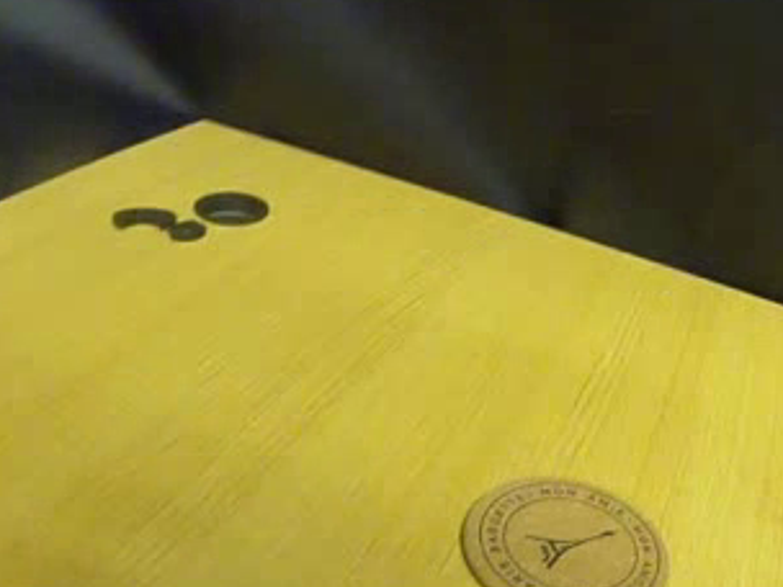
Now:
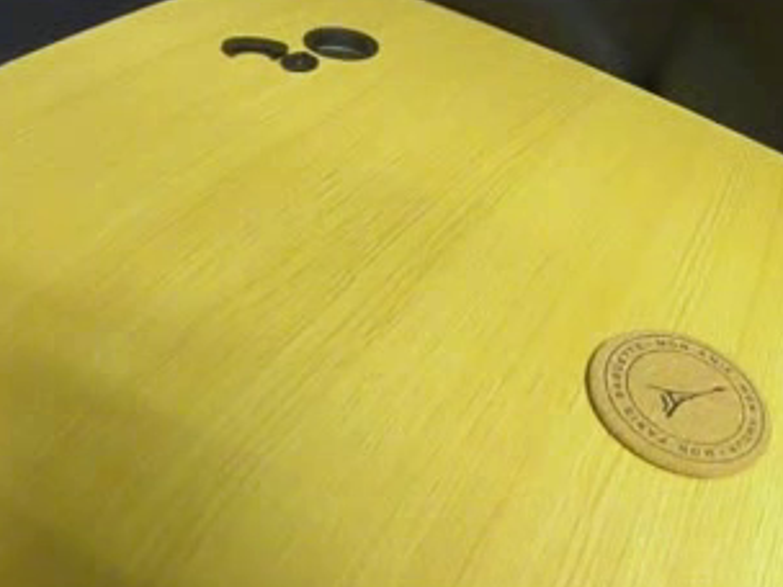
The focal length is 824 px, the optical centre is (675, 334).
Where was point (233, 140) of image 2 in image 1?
[124, 308]
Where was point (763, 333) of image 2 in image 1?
[665, 466]
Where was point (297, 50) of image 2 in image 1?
[186, 218]
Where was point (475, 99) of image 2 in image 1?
[365, 249]
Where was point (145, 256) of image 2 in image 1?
[29, 429]
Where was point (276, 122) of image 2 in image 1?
[165, 289]
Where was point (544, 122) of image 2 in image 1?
[436, 266]
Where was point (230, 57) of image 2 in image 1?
[121, 230]
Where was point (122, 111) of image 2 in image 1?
[18, 286]
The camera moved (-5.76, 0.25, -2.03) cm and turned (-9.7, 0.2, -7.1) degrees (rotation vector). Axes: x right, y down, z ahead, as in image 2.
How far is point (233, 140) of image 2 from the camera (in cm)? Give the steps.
In image 1: (124, 308)
Lens distortion: too large to triangulate
Depth by eye ≈ 37.3 cm
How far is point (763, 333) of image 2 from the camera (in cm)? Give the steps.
In image 1: (665, 466)
Lens distortion: too large to triangulate
Depth by eye ≈ 43.6 cm
